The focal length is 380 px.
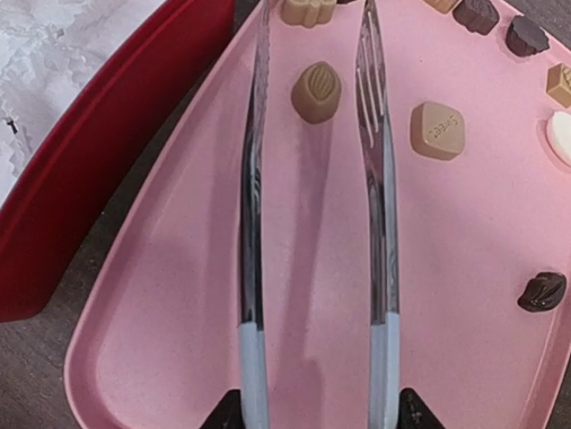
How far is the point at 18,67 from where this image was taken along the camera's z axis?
0.435 feet

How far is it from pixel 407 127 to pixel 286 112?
6.0 cm

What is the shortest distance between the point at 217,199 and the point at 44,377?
0.363ft

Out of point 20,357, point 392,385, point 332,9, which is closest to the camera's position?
point 392,385

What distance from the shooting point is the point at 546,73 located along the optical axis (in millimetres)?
200

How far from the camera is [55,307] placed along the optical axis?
0.459 ft

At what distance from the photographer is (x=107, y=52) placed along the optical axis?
15.6 cm

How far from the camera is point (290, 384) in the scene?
5.74 inches

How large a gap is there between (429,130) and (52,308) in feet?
0.609

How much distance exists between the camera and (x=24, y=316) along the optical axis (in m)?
0.129

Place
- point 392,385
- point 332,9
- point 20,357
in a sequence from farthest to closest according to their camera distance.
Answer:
1. point 332,9
2. point 20,357
3. point 392,385

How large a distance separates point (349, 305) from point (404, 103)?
0.331 feet

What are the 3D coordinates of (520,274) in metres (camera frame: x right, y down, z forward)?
(0.120, 0.032, 0.170)

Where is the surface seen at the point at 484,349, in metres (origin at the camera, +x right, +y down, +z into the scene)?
(0.095, 0.066, 0.160)

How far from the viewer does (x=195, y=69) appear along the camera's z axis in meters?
0.158

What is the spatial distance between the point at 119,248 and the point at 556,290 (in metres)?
0.204

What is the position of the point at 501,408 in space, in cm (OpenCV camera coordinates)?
(10.7, 9.9, 15.5)

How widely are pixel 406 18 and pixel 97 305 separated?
0.689ft

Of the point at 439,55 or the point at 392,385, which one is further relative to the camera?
the point at 439,55

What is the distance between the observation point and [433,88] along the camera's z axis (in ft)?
0.598

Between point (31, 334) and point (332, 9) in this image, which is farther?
point (332, 9)

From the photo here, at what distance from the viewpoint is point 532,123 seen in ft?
0.621

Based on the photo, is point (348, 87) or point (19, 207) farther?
point (348, 87)
